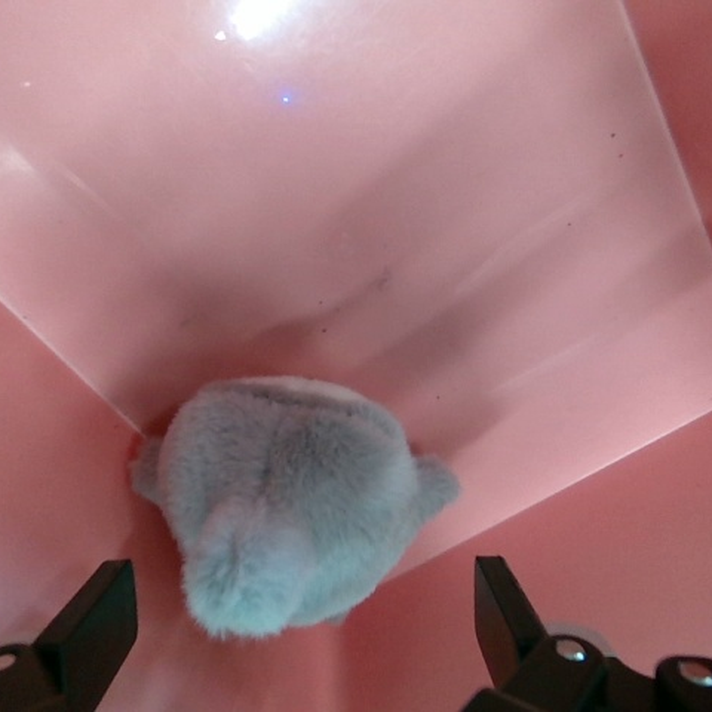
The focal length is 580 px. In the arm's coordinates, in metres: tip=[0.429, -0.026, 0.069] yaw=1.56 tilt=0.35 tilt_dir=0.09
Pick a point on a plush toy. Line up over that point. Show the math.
Plush toy: at (291, 490)
Where the gripper would land: (305, 567)
Gap right in the picture ≈ -0.003 m
Gap up in the picture ≈ 0.023 m
Picture right, in the arm's axes = (cos(yaw), sin(yaw)) = (cos(1.56), sin(1.56)) = (0.011, 1.000)
Picture up, in the arm's axes = (-sin(yaw), cos(yaw)) = (-1.000, 0.011)
Move = gap right × picture right + gap up × picture up = -0.003 × (0.011, 1.000) + 0.023 × (-1.000, 0.011) = (-0.023, -0.003) m
New position = tip + move = (0.429, -0.026) + (-0.023, -0.003) = (0.406, -0.029) m
Length of the move = √((-0.023)² + (-0.003)²) = 0.023 m
Lined up to begin with (within 0.02 m)? 0.023 ≥ 0.02, so no
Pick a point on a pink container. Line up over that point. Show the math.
Pink container: at (515, 218)
Where the gripper would land: (305, 567)
Gap right in the picture ≈ 0.074 m
Gap up in the picture ≈ 0.082 m
Picture right, in the arm's axes = (cos(yaw), sin(yaw)) = (cos(1.56), sin(1.56)) = (0.011, 1.000)
Picture up, in the arm's axes = (-sin(yaw), cos(yaw)) = (-1.000, 0.011)
Move = gap right × picture right + gap up × picture up = 0.074 × (0.011, 1.000) + 0.082 × (-1.000, 0.011) = (-0.081, 0.075) m
New position = tip + move = (0.429, -0.026) + (-0.081, 0.075) = (0.348, 0.049) m
Length of the move = √((-0.081)² + 0.075²) = 0.110 m
Lined up to begin with (within 0.02 m)? 0.110 ≥ 0.02, so no
